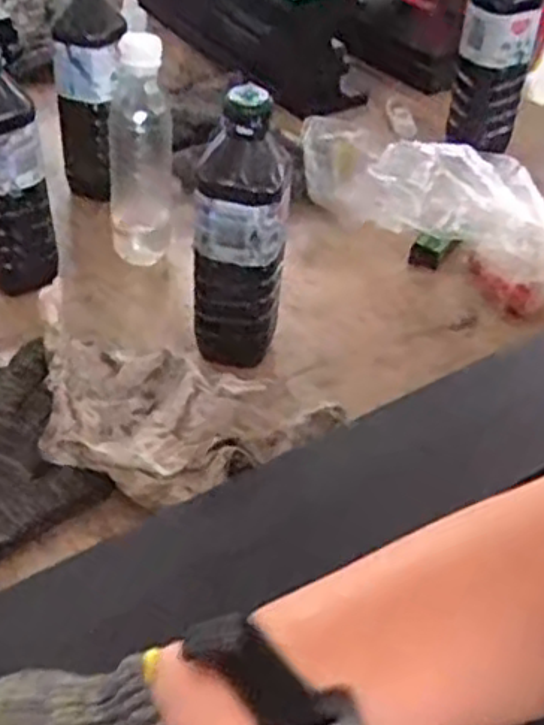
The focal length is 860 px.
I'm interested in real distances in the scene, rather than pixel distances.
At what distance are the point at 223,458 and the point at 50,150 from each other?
395 millimetres

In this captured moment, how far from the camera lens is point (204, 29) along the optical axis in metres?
1.069

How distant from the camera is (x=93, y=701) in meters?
0.295

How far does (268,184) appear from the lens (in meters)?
0.563

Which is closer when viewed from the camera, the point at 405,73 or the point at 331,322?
the point at 331,322

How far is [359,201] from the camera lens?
0.790m

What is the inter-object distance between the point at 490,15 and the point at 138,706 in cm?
76.2

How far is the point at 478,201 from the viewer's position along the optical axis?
0.741 m

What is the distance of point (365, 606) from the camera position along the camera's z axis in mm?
306

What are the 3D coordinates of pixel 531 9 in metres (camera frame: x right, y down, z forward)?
(0.239, -0.327, 0.843)

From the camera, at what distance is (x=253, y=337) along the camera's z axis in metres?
0.642

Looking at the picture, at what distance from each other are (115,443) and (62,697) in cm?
27.1

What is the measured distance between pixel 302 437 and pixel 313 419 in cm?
1.6

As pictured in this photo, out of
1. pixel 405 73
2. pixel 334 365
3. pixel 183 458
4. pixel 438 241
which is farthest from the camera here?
pixel 405 73

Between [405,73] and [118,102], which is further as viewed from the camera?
[405,73]

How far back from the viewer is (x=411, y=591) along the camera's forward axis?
1.015 ft

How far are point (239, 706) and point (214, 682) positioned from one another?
0.46 inches

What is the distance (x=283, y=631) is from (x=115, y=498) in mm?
273

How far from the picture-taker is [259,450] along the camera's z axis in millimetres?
577

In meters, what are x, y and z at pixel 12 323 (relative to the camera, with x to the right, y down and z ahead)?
(-0.211, -0.032, 0.684)

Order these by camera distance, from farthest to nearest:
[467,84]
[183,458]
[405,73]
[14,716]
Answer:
[405,73], [467,84], [183,458], [14,716]

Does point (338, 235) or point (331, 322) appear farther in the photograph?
point (338, 235)

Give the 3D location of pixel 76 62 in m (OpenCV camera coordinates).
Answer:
(-0.169, -0.258, 0.742)
